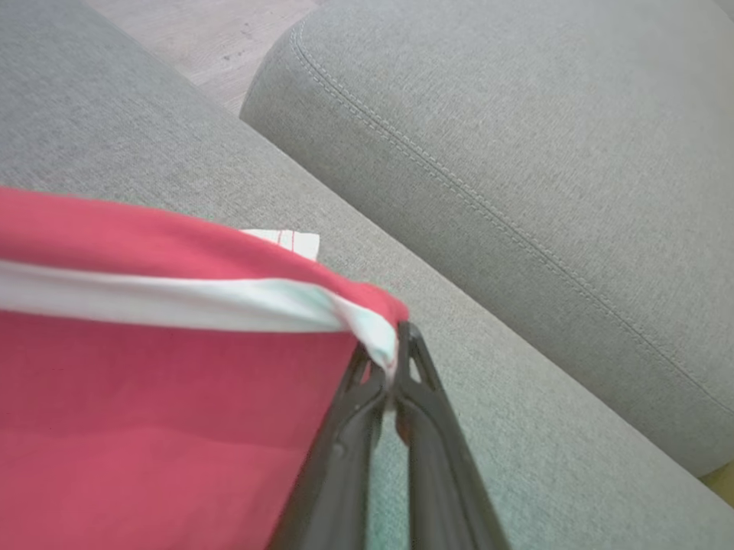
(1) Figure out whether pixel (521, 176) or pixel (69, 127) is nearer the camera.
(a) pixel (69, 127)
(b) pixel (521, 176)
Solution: (a) pixel (69, 127)
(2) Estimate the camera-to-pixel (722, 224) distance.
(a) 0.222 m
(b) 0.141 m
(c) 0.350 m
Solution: (c) 0.350 m
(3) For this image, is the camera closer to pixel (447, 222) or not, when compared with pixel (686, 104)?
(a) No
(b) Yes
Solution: (b) Yes
